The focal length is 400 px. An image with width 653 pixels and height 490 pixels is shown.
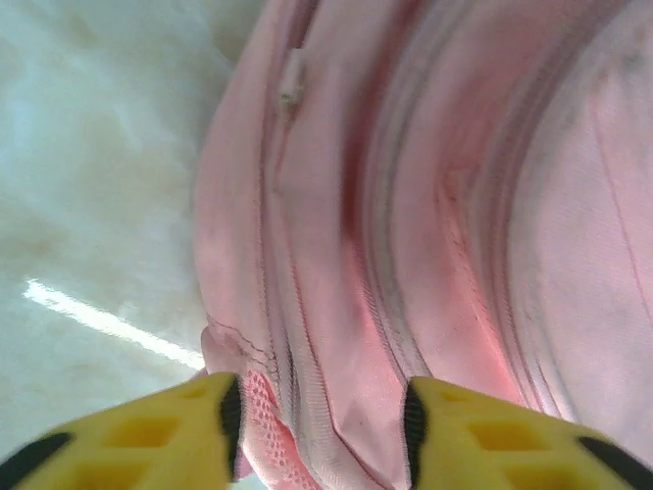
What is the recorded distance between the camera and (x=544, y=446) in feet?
0.208

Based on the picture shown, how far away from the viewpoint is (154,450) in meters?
0.061

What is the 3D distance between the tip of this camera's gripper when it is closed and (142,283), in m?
0.121

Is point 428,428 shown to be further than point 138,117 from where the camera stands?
No

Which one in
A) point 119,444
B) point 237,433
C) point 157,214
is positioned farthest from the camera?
point 157,214

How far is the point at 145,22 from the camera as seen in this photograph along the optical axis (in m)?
0.148

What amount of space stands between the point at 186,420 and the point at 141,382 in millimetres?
149

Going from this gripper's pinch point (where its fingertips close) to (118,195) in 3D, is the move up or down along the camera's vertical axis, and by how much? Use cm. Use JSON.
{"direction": "up", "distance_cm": 5.6}

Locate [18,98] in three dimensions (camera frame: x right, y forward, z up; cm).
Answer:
(-10.8, 14.2, 5.4)

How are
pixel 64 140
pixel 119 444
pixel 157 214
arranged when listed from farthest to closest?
pixel 157 214 > pixel 64 140 > pixel 119 444

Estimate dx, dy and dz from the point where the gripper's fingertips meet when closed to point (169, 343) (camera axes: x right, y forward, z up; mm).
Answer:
(-74, 103, -12)

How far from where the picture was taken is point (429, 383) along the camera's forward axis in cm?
8.5

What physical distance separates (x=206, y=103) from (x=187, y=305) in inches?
3.67

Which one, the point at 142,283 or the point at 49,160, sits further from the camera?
the point at 142,283

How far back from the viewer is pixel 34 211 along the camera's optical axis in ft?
0.511

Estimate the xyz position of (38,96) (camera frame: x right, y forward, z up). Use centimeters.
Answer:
(-10.2, 14.4, 5.5)

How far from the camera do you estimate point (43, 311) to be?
0.169m

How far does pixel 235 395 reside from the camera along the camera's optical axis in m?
0.090

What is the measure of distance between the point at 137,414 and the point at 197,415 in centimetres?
1.2

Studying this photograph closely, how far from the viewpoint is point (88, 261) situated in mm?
169

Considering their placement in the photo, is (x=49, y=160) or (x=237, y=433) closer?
(x=237, y=433)

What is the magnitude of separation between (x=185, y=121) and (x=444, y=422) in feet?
0.485

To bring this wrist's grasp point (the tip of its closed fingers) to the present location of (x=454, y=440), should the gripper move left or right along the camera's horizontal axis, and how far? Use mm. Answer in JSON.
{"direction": "right", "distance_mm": 21}

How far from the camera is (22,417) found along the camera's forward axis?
18.2 cm

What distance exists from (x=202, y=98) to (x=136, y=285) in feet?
0.286

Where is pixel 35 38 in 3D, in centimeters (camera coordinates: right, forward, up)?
(-9.9, 13.8, 7.3)
